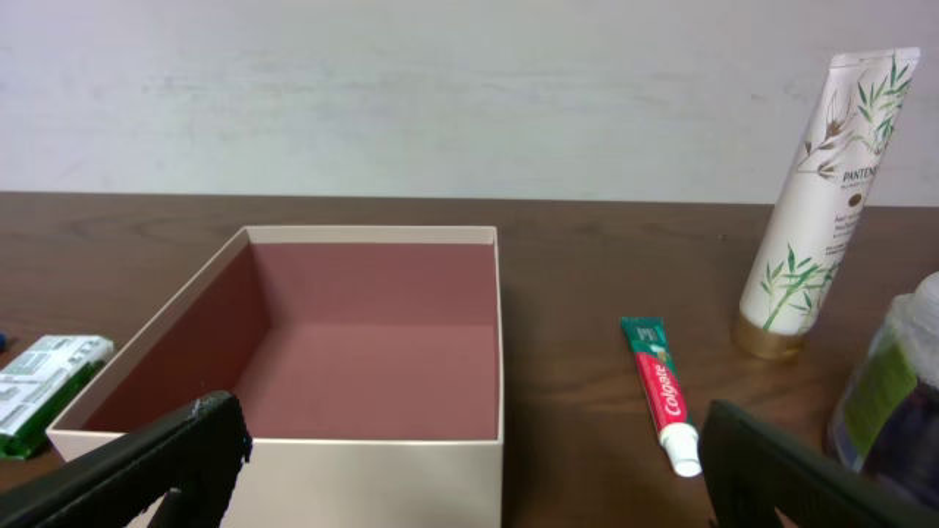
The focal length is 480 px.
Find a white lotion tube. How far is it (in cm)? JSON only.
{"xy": [816, 213], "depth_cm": 29.4}
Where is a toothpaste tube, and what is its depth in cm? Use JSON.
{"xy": [643, 329], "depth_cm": 37.1}
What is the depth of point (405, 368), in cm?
35.1
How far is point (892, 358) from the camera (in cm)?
23.4
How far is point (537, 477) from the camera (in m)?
0.273
